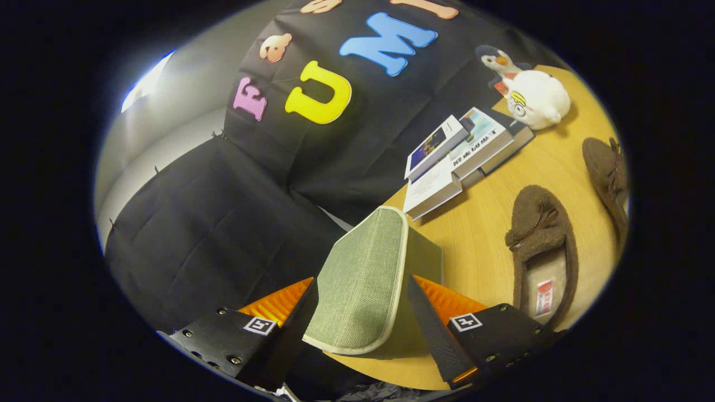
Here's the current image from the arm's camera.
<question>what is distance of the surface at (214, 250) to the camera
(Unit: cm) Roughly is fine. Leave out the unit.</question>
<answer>63</answer>
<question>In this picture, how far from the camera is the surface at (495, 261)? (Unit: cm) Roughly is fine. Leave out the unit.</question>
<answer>22</answer>
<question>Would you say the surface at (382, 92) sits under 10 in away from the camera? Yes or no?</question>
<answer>No</answer>
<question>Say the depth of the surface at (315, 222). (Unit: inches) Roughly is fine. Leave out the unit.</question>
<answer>40</answer>
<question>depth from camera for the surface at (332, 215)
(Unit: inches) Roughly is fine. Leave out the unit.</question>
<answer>45</answer>
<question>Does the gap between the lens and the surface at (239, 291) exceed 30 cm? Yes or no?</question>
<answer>Yes</answer>
